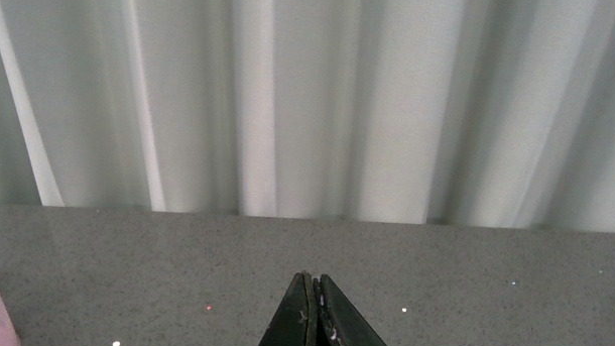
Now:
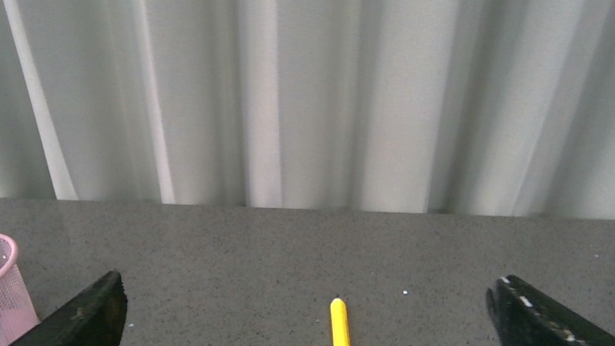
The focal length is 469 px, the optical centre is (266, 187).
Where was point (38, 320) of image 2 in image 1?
[18, 338]
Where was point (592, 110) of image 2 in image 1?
[597, 120]
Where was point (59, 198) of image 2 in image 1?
[45, 204]
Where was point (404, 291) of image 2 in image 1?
[403, 308]
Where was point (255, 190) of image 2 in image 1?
[249, 197]
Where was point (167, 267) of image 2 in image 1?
[156, 280]
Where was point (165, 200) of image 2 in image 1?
[156, 207]
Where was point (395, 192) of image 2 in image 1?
[393, 201]
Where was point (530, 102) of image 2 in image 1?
[535, 112]
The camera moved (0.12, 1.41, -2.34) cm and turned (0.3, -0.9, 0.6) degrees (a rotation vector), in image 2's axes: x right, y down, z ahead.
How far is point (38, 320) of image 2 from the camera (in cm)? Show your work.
Match in image 1: (18, 338)
Lens distortion: small
With the camera's turn undone = (18, 338) rotated by (-0.3, 0.9, -0.6) degrees = (29, 342)
Disparity in y = 342 − 320 = 22 px
Pixels from centre = 342 − 187 = 155 px
Depth = (focal length × move down − pixels from centre × move ahead) / disparity = (469 × 1.41 − 155 × (-2.34)) / 22 = (661.29 − (-362.7)) / 22 = 1023.99 / 22 = 46.5 cm
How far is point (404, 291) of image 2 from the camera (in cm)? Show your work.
Match in image 1: (403, 308)
Lens distortion: small
With the camera's turn undone = (403, 308) rotated by (-0.3, 0.9, -0.6) degrees = (413, 310)
Disparity in y = 310 − 291 = 19 px
Pixels from centre = 310 − 187 = 123 px
Depth = (focal length × move down − pixels from centre × move ahead) / disparity = (469 × 1.41 − 123 × (-2.34)) / 19 = (661.29 − (-287.82)) / 19 = 949.11 / 19 = 50.0 cm
